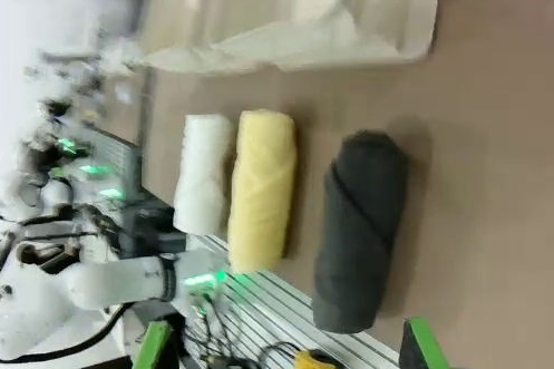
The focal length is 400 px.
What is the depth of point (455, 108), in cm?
36.5
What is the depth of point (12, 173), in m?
0.883
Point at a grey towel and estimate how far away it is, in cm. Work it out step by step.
Position in the image: (361, 229)
Edges: (349, 334), (371, 131)
Apparent size = sqrt((371 - 349)**2 + (334 - 131)**2) = 204 px
Physical size ~ 21.0 cm
Depth = focal length * physical size / apparent size = 400 * 21.0 / 204 = 41.2 cm
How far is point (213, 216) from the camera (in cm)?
69.9
